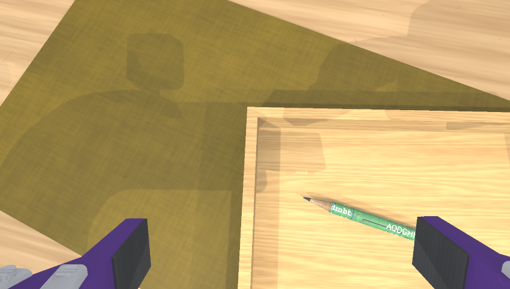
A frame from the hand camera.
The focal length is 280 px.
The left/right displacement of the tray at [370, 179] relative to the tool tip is 7.6 cm right.
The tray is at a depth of 20.6 cm.
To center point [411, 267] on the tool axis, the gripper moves 9.7 cm right and 6.3 cm down.
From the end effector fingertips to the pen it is 11.0 cm.
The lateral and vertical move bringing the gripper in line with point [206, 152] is 4.8 cm left and 0.7 cm up.
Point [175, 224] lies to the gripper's left.
